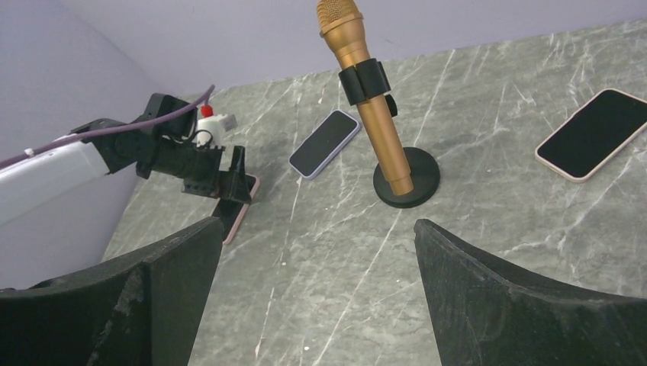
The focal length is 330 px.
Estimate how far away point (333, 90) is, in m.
0.726
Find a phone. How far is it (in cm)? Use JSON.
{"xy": [607, 122], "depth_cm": 45.9}
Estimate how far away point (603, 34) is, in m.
0.532
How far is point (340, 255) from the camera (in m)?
0.544
